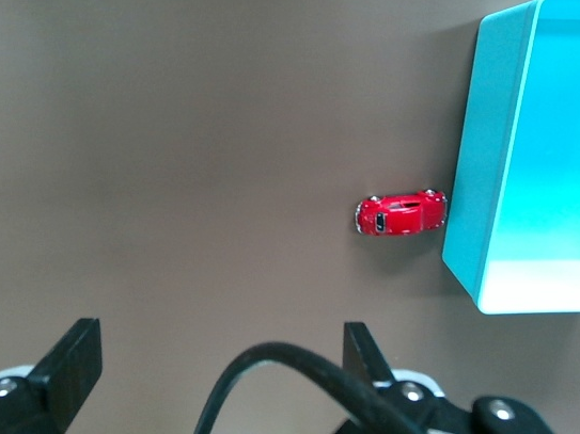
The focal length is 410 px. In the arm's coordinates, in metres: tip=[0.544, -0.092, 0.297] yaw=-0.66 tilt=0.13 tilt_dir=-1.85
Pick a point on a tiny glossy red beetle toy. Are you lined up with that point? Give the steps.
Tiny glossy red beetle toy: at (400, 215)
Going straight down, the gripper lands at: (227, 179)
Gap right in the picture ≈ 0.160 m
Gap up in the picture ≈ -0.027 m
Picture right, in the arm's axes = (cos(yaw), sin(yaw)) = (cos(-0.66), sin(-0.66)) = (0.790, -0.613)
Picture up, in the arm's axes = (-sin(yaw), cos(yaw)) = (0.613, 0.790)
Move = gap right * picture right + gap up * picture up = 0.160 * (0.790, -0.613) + (-0.027) * (0.613, 0.790) = (0.110, -0.119) m
New position = tip + move = (0.544, -0.092) + (0.110, -0.119) = (0.654, -0.211) m
Length of the move = sqrt(0.110^2 + (-0.119)^2) = 0.162 m
Lined up (within 0.02 m)? 0.162 >= 0.02, so no
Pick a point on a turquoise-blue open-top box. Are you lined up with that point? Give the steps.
Turquoise-blue open-top box: at (490, 162)
Going straight down, the gripper lands at: (227, 179)
Gap right in the picture ≈ 0.226 m
Gap up in the picture ≈ 0.027 m
Picture right, in the arm's axes = (cos(yaw), sin(yaw)) = (cos(-0.66), sin(-0.66)) = (0.790, -0.613)
Picture up, in the arm's axes = (-sin(yaw), cos(yaw)) = (0.613, 0.790)
Move = gap right * picture right + gap up * picture up = 0.226 * (0.790, -0.613) + 0.027 * (0.613, 0.790) = (0.195, -0.117) m
New position = tip + move = (0.544, -0.092) + (0.195, -0.117) = (0.739, -0.209) m
Length of the move = sqrt(0.195^2 + (-0.117)^2) = 0.227 m
Lined up (within 0.02 m)? 0.227 >= 0.02, so no
